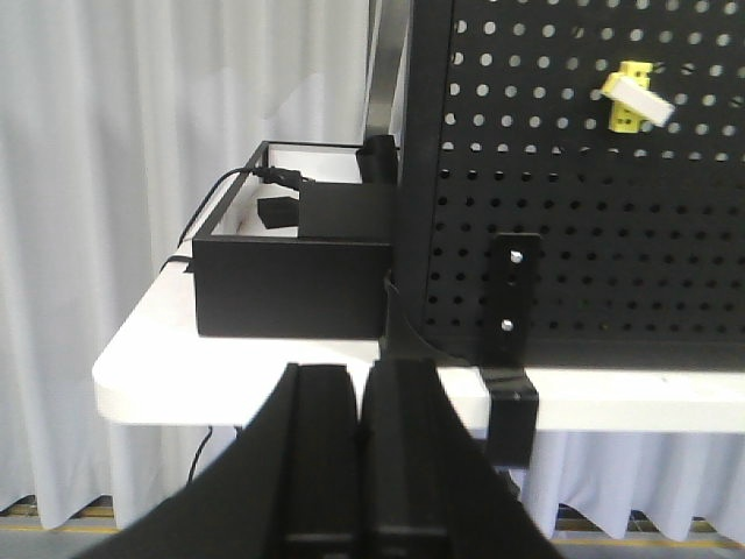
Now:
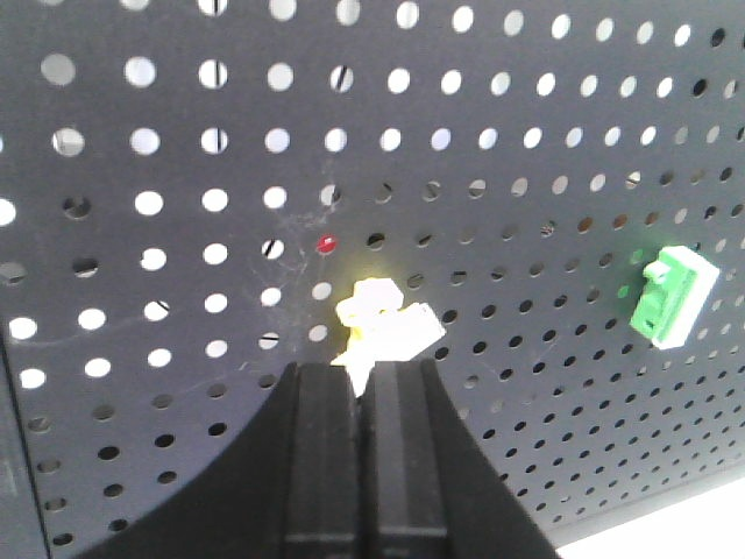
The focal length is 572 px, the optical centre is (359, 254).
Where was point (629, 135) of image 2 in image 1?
out of view
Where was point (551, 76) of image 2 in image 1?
out of view
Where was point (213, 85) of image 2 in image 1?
out of view
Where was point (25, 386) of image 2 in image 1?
[453, 92]
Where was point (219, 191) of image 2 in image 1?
out of view
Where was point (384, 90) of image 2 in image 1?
out of view
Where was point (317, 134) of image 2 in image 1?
out of view
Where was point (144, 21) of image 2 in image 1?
out of view
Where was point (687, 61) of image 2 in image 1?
out of view
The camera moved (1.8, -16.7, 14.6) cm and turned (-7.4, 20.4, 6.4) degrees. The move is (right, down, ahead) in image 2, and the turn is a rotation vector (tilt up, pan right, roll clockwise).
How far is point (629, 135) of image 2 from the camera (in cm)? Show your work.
Same point in image 1: out of view, so can't triangulate
Depth by eye ≈ 19.5 cm
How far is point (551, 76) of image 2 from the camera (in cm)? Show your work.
Same point in image 1: out of view, so can't triangulate
Depth by eye ≈ 17.2 cm
